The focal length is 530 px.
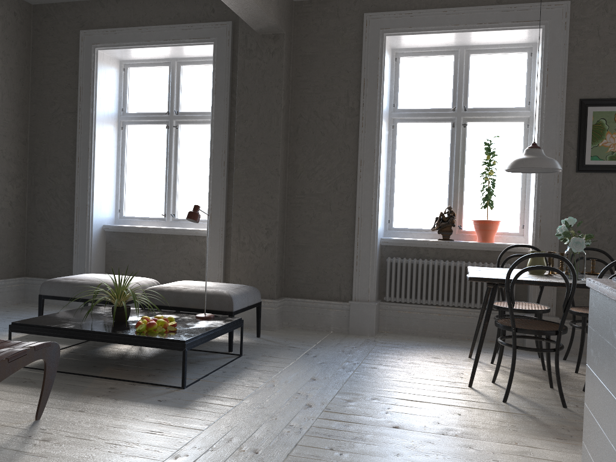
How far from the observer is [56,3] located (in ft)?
19.0

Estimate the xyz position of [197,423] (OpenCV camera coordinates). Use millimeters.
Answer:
(-679, 974, 2700)

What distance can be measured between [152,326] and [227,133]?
7.99 ft

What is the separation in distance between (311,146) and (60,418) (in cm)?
320

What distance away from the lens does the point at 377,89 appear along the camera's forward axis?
489 centimetres

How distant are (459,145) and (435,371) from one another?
2.28 meters

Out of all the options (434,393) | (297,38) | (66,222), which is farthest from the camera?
(66,222)

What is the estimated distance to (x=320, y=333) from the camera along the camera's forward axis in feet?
16.2

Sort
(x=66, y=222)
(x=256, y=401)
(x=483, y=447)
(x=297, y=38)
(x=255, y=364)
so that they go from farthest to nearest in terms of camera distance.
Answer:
1. (x=66, y=222)
2. (x=297, y=38)
3. (x=255, y=364)
4. (x=256, y=401)
5. (x=483, y=447)

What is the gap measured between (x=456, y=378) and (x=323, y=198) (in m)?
2.14

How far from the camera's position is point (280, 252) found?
505 centimetres

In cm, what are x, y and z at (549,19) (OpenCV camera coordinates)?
(185, -179, 451)

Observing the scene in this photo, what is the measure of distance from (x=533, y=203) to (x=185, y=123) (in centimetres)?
370

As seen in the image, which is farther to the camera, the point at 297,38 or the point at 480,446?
the point at 297,38

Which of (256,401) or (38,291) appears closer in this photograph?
(256,401)

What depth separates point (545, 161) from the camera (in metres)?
3.55

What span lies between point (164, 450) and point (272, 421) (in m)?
0.59

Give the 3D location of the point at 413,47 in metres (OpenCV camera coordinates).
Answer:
(0.80, -1.78, 5.17)

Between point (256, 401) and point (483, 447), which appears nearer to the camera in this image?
point (483, 447)

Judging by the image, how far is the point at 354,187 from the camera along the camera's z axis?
4.99 m

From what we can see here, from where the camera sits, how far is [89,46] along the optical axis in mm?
5666

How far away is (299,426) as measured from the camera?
8.87 ft

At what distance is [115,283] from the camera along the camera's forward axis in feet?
12.4
